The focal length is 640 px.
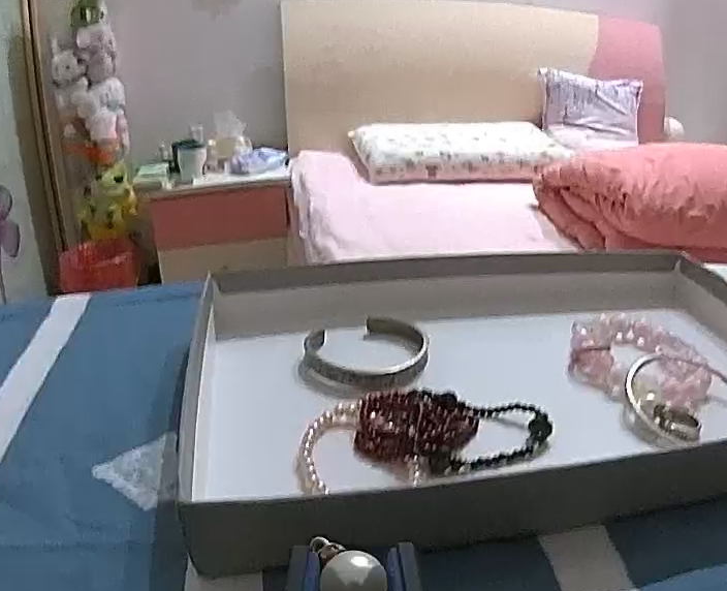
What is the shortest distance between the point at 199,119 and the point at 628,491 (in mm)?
2188

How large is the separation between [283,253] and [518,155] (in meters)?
0.801

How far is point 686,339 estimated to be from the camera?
365 millimetres

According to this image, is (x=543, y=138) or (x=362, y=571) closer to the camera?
(x=362, y=571)

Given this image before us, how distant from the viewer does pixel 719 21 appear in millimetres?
2290

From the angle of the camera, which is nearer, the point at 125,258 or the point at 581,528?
the point at 581,528

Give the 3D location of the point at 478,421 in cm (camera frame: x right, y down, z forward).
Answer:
(5.2, 5.6, 28.1)

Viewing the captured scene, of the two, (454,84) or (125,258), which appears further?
(454,84)

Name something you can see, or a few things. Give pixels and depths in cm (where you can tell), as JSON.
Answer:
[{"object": "silver bangle", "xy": [675, 417]}, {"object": "dark red bead strand", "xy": [429, 428]}, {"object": "single pearl pendant", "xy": [353, 585], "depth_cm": 11.1}, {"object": "grey tray", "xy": [460, 526], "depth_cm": 20.5}, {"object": "pink quilt", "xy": [687, 206], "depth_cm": 118.4}, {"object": "silver cuff", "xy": [367, 358], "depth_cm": 34.0}]

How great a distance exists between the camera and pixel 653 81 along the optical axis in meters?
2.267

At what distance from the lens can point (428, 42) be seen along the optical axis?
213.5 centimetres

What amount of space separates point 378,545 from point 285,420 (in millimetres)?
98

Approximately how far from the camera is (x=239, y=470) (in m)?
0.253

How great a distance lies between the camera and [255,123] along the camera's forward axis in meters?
2.211

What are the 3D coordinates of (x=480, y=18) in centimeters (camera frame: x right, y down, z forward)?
(41.6, -101.5, 212.9)

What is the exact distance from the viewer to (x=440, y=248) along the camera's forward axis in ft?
4.547

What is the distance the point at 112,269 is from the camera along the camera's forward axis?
1888mm

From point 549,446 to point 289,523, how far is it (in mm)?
129
